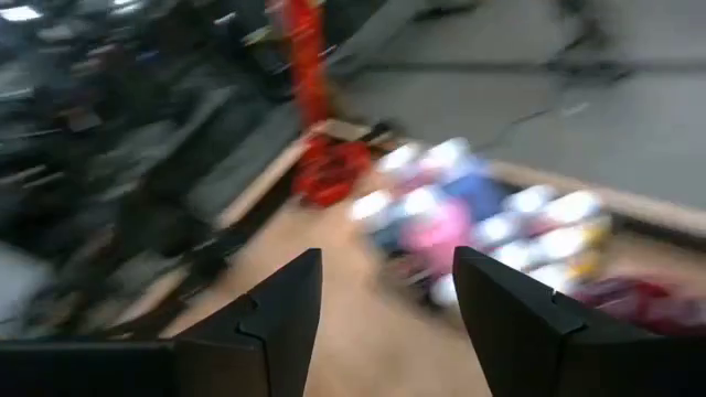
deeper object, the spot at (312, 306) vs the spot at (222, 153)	spot at (222, 153)
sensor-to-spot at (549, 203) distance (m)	0.30
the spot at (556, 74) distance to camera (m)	1.84
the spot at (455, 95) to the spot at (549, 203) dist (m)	2.08
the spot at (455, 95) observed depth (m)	2.23
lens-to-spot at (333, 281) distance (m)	0.52
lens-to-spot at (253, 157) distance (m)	3.42
